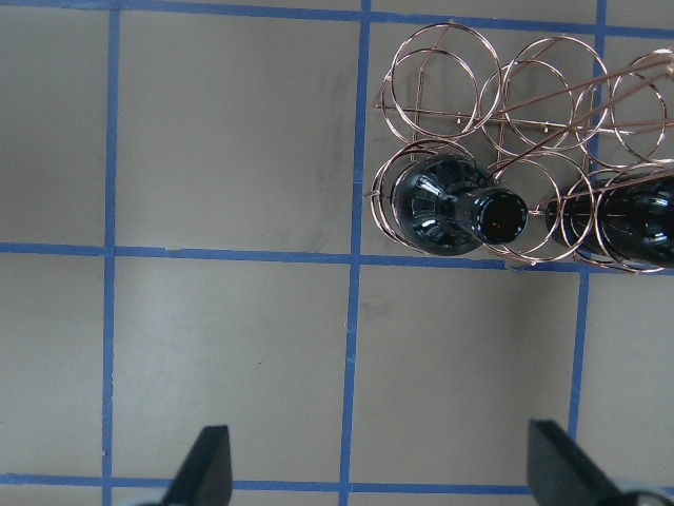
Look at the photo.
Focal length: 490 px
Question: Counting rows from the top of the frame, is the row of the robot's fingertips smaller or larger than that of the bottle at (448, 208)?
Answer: Larger

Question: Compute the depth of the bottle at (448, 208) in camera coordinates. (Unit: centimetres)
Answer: 30.4 centimeters

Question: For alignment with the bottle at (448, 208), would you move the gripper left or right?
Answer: Right

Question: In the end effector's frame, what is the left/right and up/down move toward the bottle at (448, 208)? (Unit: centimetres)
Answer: Right: 5.5 centimeters and up: 6.9 centimeters

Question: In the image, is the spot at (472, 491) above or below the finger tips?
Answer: Below

